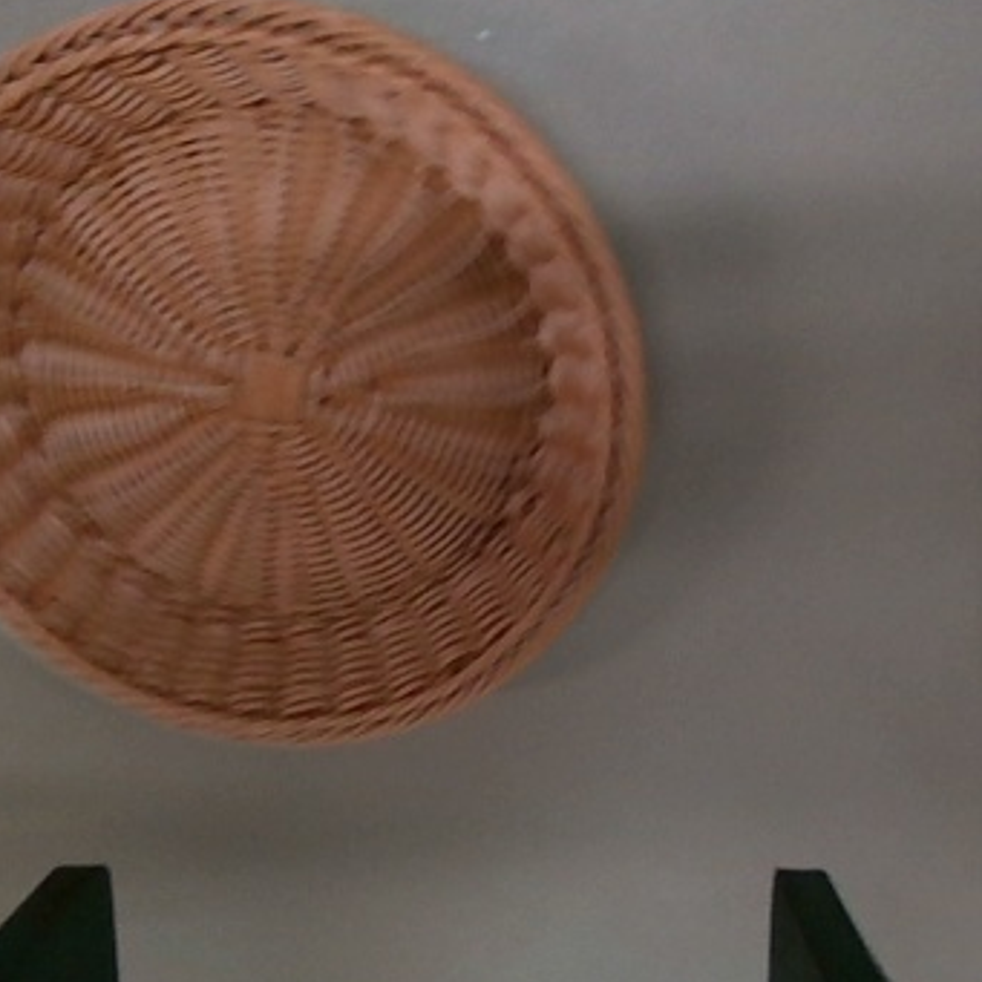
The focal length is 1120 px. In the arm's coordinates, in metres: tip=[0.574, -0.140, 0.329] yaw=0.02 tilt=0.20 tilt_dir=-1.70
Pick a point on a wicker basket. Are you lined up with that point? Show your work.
Wicker basket: at (260, 352)
Going straight down, the gripper lands at: (523, 380)
Offset right in the picture ≈ -0.107 m
Offset up in the picture ≈ 0.012 m
Picture right, in the arm's axes = (cos(yaw), sin(yaw)) = (cos(0.02), sin(0.02)) = (1.000, 0.020)
Picture up, in the arm's axes = (-sin(yaw), cos(yaw)) = (-0.020, 1.000)
Move = offset right × picture right + offset up × picture up = -0.107 × (1.000, 0.020) + 0.012 × (-0.020, 1.000) = (-0.107, 0.010) m
New position = tip + move = (0.574, -0.140) + (-0.107, 0.010) = (0.467, -0.130) m
Distance to move = √((-0.107)² + 0.010²) = 0.107 m
Lined up (within 0.02 m)? 0.107 ≥ 0.02, so no
